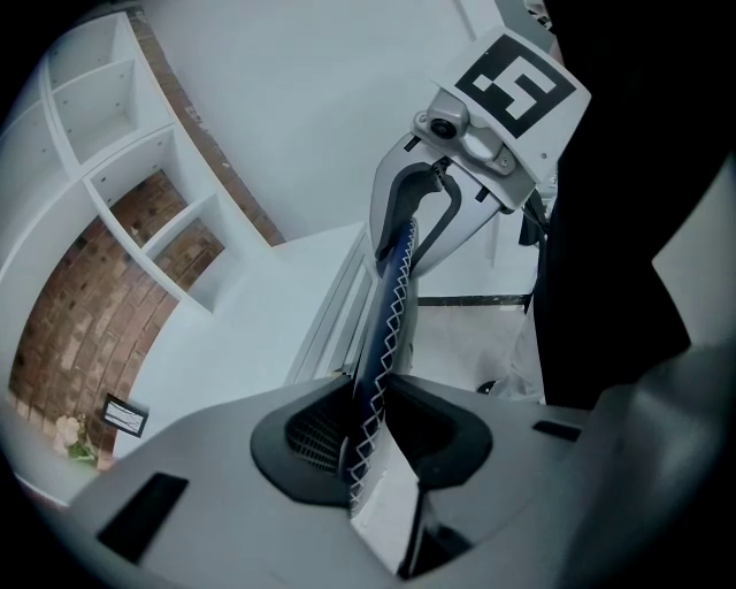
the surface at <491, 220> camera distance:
545 millimeters.
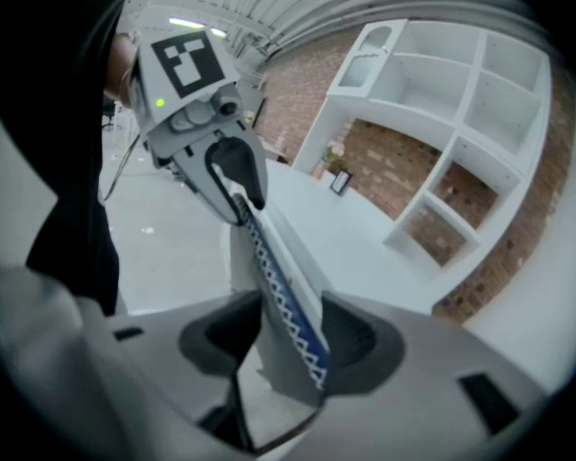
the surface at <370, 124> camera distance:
715 millimeters.
